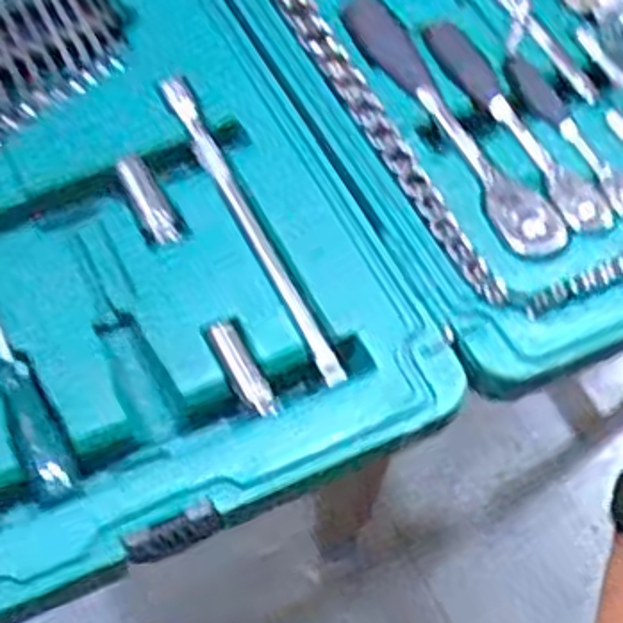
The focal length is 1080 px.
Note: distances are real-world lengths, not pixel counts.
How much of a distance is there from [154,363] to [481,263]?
0.207 meters

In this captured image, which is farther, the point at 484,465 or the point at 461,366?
the point at 484,465

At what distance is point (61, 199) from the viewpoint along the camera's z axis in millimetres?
702

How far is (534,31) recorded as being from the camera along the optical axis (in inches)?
30.33

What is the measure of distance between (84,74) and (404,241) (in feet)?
0.850

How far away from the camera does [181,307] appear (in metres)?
0.641

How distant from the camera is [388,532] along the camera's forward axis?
104.6cm

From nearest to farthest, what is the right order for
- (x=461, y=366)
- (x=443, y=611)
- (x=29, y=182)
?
(x=461, y=366) < (x=29, y=182) < (x=443, y=611)

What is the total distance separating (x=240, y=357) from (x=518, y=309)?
0.551 feet

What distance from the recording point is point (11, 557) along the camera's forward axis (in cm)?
56.0

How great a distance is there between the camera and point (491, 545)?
3.494 ft

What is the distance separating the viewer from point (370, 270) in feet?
2.177

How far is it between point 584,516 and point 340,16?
0.579 meters

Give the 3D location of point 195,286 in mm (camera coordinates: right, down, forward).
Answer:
(-70, -15, 649)

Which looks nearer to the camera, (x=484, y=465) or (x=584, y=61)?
(x=584, y=61)

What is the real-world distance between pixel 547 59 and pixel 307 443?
1.119ft

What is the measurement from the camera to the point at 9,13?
79.7 centimetres

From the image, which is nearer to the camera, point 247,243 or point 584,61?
point 247,243

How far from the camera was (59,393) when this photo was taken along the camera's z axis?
62.4 centimetres

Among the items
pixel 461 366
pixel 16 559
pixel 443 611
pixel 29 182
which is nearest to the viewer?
pixel 16 559

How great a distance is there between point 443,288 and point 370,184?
82 millimetres

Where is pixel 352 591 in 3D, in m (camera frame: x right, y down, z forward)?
(0.038, 0.263, 1.022)

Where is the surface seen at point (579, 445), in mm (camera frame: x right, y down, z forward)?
(269, 135, 1115)
